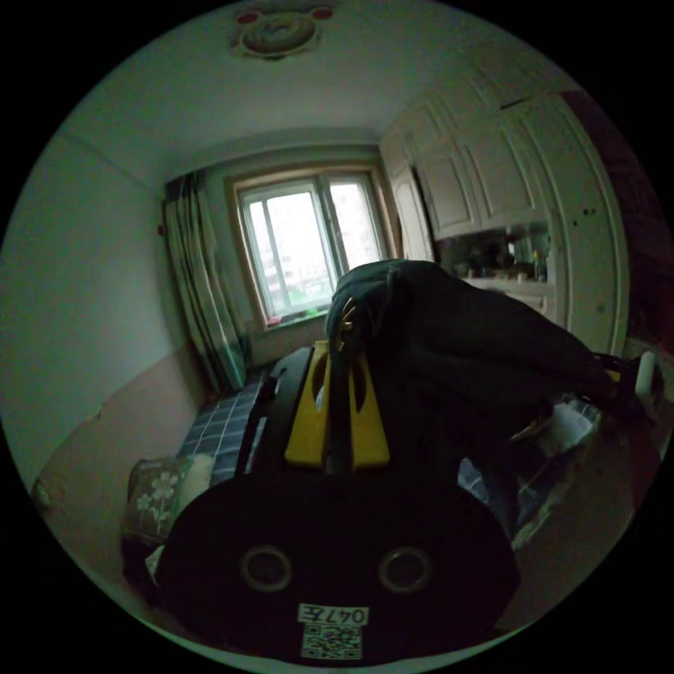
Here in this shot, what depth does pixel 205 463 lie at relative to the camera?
781mm

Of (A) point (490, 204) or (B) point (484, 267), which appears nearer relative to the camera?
(A) point (490, 204)

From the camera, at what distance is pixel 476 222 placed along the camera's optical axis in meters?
1.094

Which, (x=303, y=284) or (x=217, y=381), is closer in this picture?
(x=217, y=381)

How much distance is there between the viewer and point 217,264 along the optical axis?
63.62 inches

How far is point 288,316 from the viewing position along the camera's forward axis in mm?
2158

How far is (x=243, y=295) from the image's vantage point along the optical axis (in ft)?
6.023

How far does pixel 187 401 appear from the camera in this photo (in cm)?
132.9

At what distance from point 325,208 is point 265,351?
1.732m

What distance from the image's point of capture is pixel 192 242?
1.403 metres

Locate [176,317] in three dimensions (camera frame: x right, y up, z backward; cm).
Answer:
(-154.1, 22.9, -147.3)

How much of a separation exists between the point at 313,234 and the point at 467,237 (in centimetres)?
167.2

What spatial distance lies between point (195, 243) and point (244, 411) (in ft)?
5.121

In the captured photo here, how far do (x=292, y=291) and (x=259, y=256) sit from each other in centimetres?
55.3

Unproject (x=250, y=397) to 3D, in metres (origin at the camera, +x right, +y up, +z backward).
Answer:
(-0.780, -0.476, -1.565)

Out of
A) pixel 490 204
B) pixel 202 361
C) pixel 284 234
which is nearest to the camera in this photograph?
pixel 490 204

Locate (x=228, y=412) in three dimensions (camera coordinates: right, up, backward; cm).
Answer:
(-90.8, -56.5, -139.4)

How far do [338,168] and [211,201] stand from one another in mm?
1453

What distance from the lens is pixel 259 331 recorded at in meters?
1.949

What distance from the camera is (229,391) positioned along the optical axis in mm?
1715

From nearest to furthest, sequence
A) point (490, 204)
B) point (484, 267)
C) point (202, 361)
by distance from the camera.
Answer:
point (490, 204)
point (484, 267)
point (202, 361)

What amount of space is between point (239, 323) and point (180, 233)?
1117 millimetres

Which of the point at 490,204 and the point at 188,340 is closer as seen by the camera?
the point at 490,204
